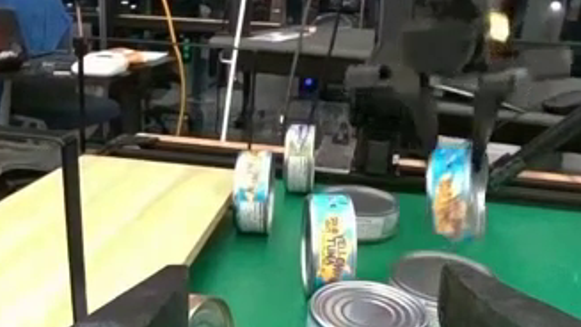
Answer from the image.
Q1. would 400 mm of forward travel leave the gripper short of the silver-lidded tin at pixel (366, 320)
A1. No

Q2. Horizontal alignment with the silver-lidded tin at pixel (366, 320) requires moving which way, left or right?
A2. Right

